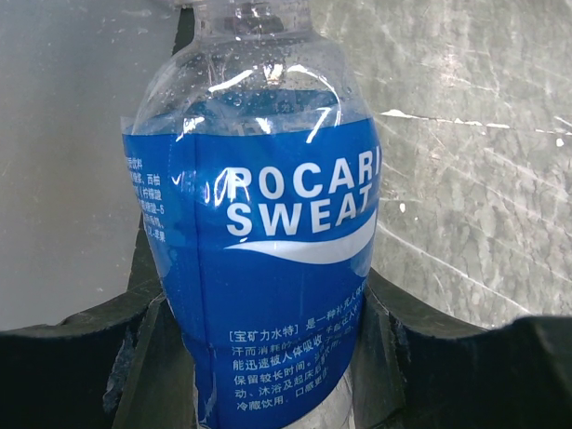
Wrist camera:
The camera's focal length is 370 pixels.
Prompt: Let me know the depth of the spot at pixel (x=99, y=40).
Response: 40.1 cm.

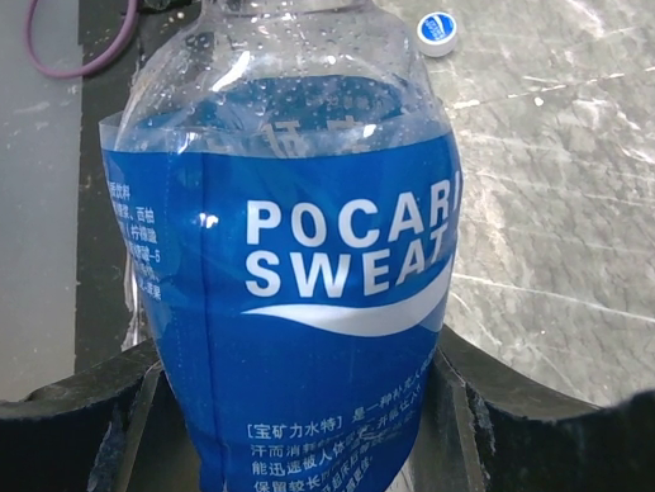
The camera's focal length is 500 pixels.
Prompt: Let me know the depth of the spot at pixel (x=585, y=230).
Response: 33.0 cm.

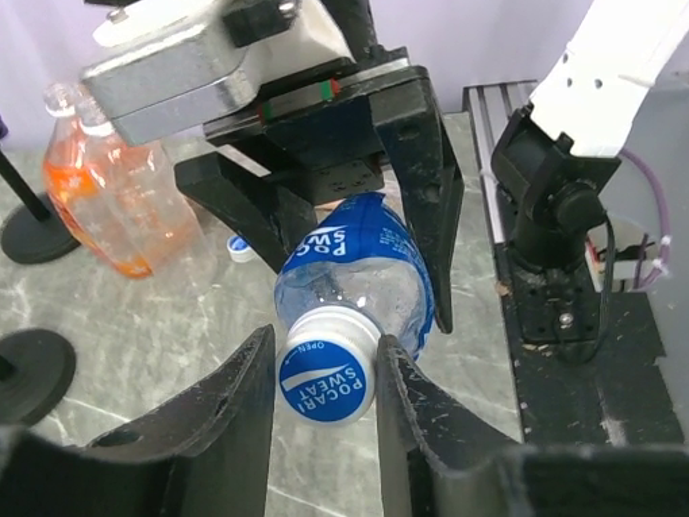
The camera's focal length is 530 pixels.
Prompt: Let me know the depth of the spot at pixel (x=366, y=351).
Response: 14.8 cm.

